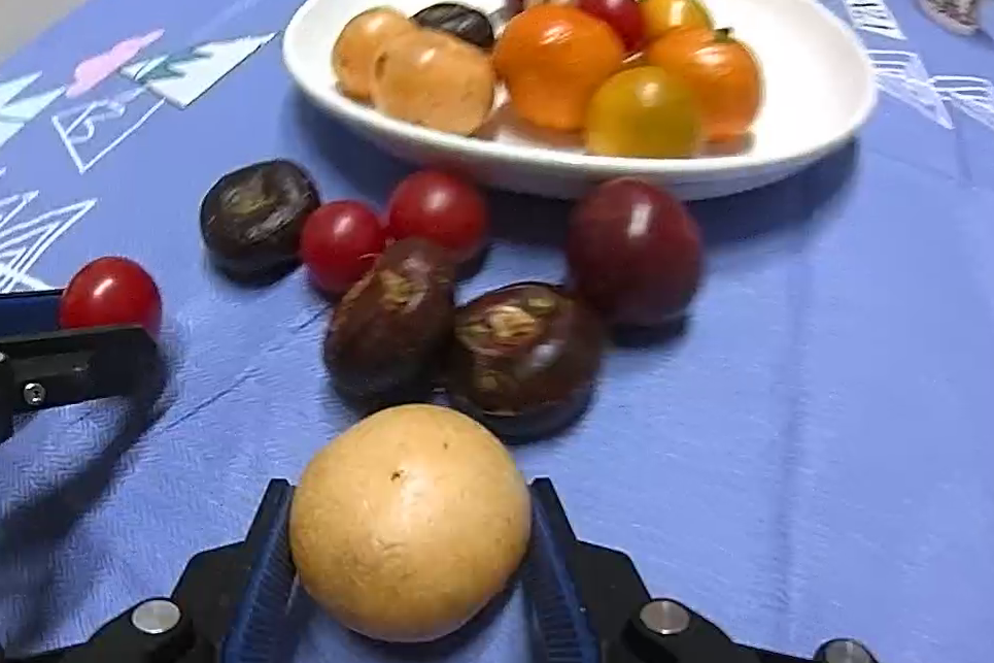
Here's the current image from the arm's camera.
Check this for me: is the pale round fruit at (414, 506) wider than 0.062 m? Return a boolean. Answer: False
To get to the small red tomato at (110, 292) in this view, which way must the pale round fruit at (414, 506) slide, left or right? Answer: Left.
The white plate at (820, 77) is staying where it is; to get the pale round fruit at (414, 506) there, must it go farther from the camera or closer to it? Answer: Farther.
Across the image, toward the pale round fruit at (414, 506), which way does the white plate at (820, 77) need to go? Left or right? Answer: Left.
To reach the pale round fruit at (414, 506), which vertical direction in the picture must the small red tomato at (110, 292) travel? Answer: Down.
